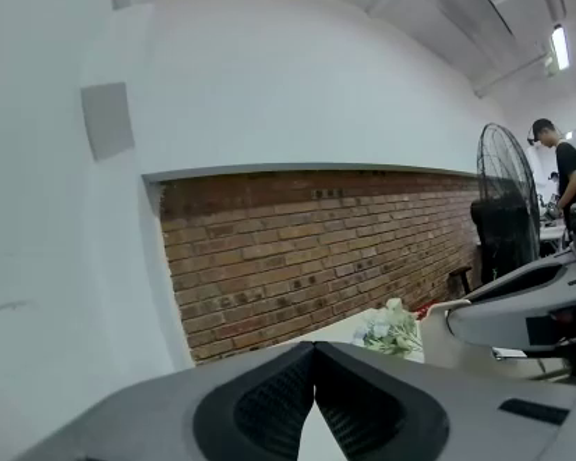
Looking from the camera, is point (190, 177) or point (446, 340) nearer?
point (446, 340)

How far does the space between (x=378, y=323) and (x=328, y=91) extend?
1.115m

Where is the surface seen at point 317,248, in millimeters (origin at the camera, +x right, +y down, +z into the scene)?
(141, 88, 1002)

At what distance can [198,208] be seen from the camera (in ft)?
2.795

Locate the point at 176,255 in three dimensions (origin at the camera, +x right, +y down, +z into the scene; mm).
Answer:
(-443, 96, 792)

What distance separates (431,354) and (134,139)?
0.870m

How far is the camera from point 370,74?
1168 mm

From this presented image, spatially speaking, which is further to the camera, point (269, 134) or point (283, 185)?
point (283, 185)

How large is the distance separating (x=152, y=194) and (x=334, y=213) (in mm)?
827

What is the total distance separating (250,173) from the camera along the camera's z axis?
950 mm

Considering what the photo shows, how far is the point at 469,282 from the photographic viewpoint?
1464mm

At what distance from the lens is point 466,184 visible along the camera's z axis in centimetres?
170.8

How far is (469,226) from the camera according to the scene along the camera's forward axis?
1.600 meters

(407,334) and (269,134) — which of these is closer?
(407,334)

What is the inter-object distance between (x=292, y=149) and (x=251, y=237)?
0.413 metres

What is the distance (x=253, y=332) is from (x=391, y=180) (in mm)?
1203

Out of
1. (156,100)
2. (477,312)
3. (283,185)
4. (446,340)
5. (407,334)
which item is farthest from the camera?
(283,185)

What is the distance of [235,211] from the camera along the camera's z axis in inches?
35.45

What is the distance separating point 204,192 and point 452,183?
79.29 inches

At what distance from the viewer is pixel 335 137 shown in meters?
0.963

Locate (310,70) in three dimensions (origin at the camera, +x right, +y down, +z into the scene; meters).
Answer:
(0.100, -0.862, 0.978)

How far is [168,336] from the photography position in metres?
0.596

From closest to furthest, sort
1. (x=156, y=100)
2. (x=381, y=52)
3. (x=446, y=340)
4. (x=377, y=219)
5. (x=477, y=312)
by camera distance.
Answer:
(x=477, y=312)
(x=446, y=340)
(x=156, y=100)
(x=377, y=219)
(x=381, y=52)
